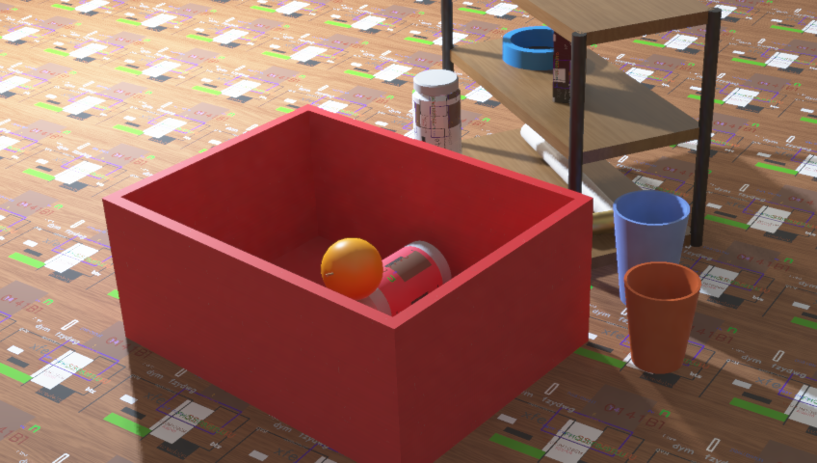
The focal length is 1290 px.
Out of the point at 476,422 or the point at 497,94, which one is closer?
the point at 476,422

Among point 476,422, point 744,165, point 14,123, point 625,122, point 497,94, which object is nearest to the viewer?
point 476,422

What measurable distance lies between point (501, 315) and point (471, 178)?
8.08 inches

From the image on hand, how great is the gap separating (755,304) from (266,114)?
2.694ft

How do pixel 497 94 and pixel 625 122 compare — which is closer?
pixel 625 122

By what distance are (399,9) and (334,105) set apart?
0.44 m

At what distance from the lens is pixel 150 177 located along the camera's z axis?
135.4 cm

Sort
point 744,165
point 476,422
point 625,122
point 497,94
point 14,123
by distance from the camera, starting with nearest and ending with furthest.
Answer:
point 476,422 → point 625,122 → point 497,94 → point 744,165 → point 14,123

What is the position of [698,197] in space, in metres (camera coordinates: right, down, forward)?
(0.337, -0.040, 1.492)

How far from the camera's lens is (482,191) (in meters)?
1.36

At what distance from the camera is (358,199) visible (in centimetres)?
149.9

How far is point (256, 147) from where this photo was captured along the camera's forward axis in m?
1.45

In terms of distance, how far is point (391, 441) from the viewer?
3.767 ft

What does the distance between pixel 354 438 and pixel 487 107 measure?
83.2 cm

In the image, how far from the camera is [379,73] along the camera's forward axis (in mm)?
2043

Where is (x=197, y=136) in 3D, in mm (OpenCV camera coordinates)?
(-304, -137, 1857)

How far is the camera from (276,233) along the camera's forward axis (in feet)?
4.98

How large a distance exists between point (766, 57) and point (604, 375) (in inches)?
36.53

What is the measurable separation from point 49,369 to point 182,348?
147mm

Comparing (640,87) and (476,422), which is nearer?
(476,422)

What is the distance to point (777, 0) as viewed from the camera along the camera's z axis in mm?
2276

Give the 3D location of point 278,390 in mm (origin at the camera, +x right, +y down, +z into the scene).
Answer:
(-125, 153, 1238)

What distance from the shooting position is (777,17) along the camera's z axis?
2199 millimetres
